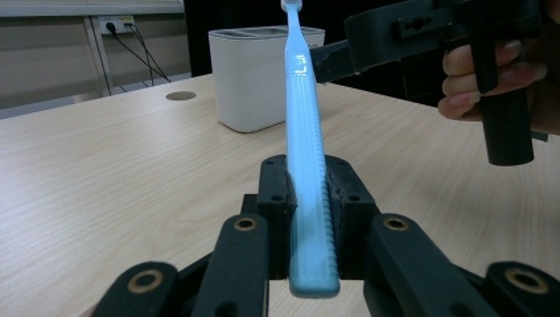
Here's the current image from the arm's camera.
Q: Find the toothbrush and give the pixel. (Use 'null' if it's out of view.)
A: [304, 152]
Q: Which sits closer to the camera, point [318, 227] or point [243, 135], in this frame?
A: point [318, 227]
